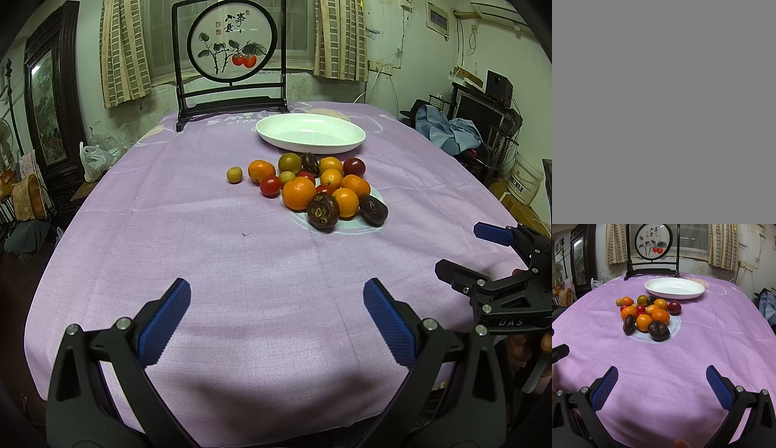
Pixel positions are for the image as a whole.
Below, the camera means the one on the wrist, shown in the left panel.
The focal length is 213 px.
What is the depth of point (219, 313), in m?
0.176
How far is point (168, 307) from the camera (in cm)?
7.9
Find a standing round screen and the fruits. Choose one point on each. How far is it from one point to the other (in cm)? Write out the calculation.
Standing round screen: pixel (231, 41), depth ≈ 47.0 cm
Fruits: pixel (314, 189), depth ≈ 27.1 cm
Difference in the image plane ≈ 54.0 cm
Depth difference = 47.0 − 27.1 = 19.9 cm
Distance = √(difference in the image plane² + depth difference²) = √(54.0² + 19.9²) = 57.6 cm
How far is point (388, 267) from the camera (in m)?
0.207
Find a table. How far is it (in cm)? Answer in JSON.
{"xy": [213, 262], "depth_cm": 22.1}
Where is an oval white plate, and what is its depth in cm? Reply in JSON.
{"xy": [310, 144], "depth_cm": 36.4}
